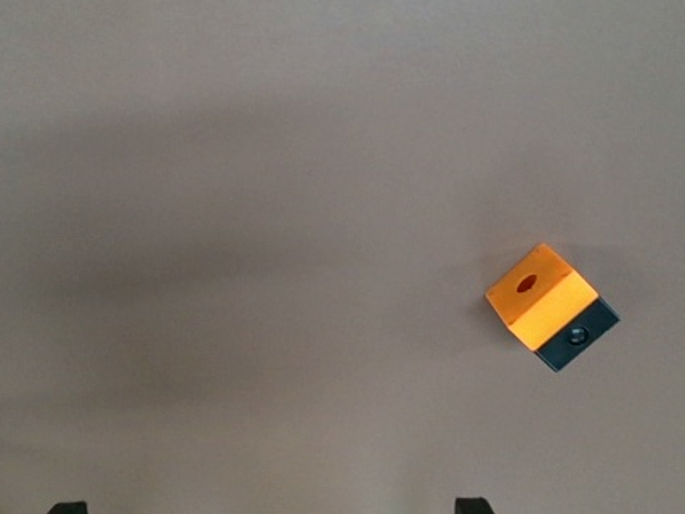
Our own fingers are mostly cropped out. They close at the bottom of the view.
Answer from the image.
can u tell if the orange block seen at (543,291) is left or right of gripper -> Right
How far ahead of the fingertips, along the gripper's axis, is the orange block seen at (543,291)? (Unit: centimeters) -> 35.1 centimeters
